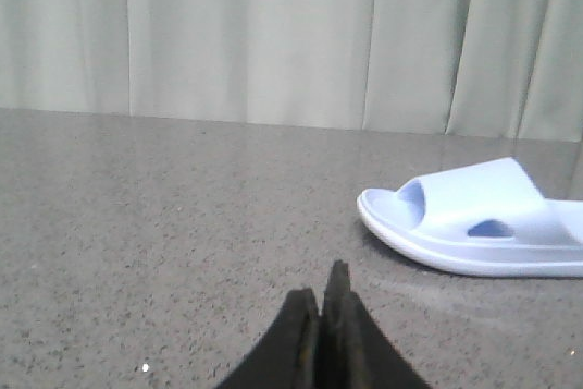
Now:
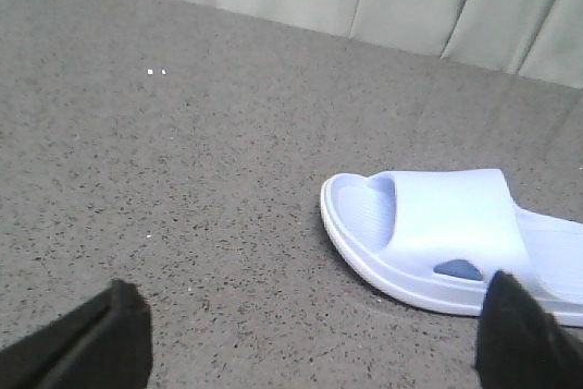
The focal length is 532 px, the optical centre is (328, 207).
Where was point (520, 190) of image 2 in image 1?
hidden
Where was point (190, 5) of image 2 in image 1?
[226, 124]
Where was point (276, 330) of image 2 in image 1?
hidden
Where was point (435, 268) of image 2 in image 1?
[469, 232]
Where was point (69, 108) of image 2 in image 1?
[137, 183]
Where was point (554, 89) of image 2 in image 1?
[554, 145]
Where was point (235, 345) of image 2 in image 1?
hidden
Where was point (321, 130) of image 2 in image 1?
[350, 181]
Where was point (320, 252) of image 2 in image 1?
[365, 248]
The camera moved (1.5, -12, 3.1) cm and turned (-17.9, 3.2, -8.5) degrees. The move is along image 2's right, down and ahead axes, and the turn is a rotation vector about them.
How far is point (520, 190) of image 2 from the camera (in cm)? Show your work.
In image 1: hidden, so can't triangulate
Depth ≈ 47.1 cm
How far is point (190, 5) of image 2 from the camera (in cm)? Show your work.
In image 1: (226, 124)
Lens distortion: small
Corrected for the turn = (226, 124) rotated by (17.9, -3.2, 8.5) degrees = (210, -82)
Disparity in y = -82 - 5 = -87 px
Pixels from centre = -82 - 207 = -289 px
Depth = (focal length * move down - pixels from centre * move ahead) / disparity = (532 * (-12) - (-289) * 3.1) / (-87) = (-6384 - (-895.9)) / (-87) = -5488.1 / (-87) = 63.1 cm
